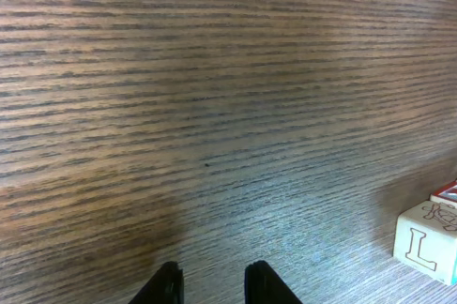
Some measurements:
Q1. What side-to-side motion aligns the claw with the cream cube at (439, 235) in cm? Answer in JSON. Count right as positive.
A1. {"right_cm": 11.3}

